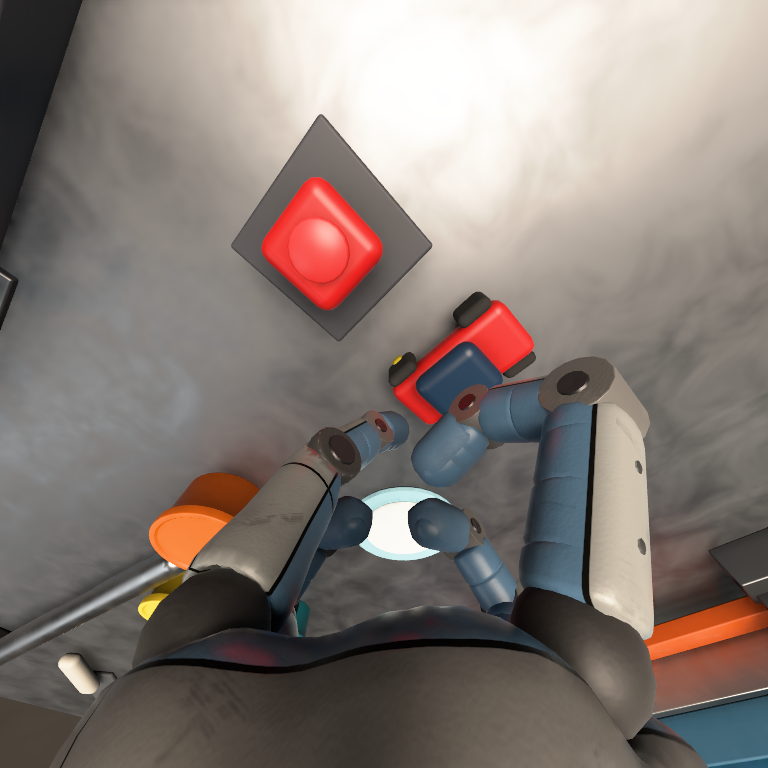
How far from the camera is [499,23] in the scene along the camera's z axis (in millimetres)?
152

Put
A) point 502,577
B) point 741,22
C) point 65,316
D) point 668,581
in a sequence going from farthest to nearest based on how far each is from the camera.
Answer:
1. point 668,581
2. point 65,316
3. point 741,22
4. point 502,577

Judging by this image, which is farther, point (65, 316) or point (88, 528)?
point (88, 528)

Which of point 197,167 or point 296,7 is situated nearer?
point 296,7

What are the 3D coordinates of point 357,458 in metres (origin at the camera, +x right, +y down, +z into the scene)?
(-0.007, 0.020, 0.080)

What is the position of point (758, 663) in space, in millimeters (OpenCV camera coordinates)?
(418, 312, 335)

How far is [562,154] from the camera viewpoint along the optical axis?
0.177 metres

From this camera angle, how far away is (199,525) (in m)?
0.267

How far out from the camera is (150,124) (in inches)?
6.86

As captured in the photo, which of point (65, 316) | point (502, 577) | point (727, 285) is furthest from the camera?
point (65, 316)

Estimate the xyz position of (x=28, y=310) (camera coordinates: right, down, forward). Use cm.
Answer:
(-27.1, -5.6, 22.9)

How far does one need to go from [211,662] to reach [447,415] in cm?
6.8

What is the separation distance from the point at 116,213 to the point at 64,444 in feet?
0.785

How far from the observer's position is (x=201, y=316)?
0.751 feet

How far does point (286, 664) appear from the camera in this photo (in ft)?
0.103

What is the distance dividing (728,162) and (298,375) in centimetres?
31.1

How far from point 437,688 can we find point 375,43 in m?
0.242

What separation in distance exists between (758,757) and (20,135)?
80.5 centimetres

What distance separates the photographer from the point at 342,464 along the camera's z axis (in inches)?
2.92

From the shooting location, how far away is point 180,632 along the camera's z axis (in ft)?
0.117

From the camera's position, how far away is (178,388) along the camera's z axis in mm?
260

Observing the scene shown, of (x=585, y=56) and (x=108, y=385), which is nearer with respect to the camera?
(x=585, y=56)

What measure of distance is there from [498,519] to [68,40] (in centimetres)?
47.6
